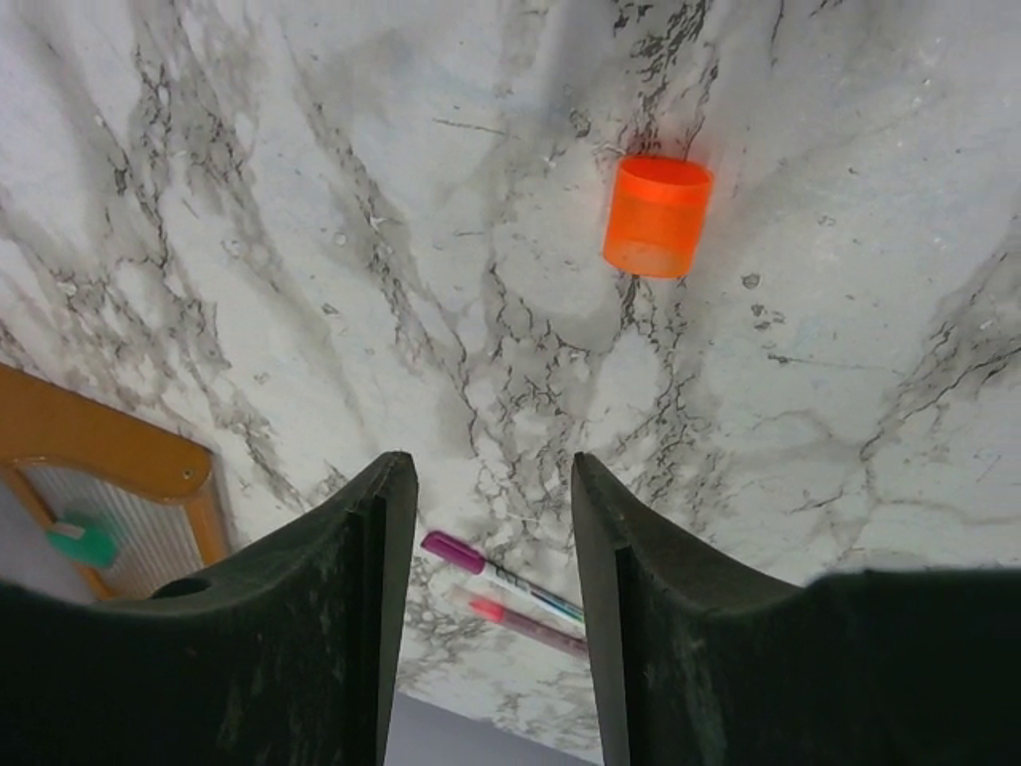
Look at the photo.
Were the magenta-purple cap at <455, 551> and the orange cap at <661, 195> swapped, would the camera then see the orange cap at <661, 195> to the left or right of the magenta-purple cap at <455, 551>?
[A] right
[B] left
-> B
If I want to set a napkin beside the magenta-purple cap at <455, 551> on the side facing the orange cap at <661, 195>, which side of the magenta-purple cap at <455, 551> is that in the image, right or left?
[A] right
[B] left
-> A
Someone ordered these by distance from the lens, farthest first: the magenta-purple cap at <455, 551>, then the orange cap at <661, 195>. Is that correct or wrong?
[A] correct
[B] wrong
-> A
